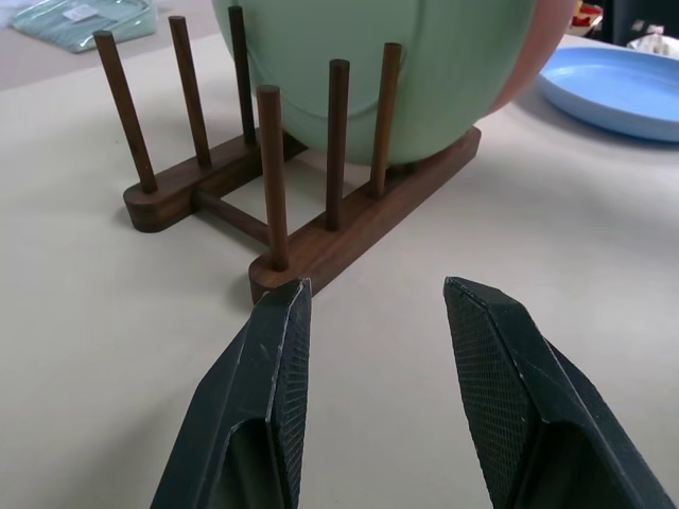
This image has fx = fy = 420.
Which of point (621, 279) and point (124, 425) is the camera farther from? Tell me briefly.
Point (621, 279), I'd say.

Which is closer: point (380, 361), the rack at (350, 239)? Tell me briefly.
Looks like point (380, 361).

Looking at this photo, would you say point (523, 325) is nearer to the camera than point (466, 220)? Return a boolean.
true

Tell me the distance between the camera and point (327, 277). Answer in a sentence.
The camera is 19.7 centimeters from point (327, 277).

